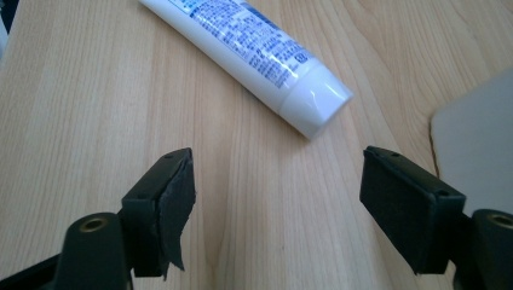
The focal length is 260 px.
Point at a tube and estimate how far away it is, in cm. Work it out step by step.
Location: (254, 54)
Edge pixels: (227, 70), (268, 20)
Apparent size = √((268 - 227)² + (70 - 20)²) = 65 px
Real size ≈ 3.9 cm
Distance from the camera = focal length × real size / apparent size = 260 × 3.9 / 65 = 15.6 cm
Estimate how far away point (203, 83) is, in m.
0.171
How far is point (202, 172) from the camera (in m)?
0.152
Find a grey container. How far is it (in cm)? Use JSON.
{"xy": [478, 157], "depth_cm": 15.0}
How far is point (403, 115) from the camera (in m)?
0.194
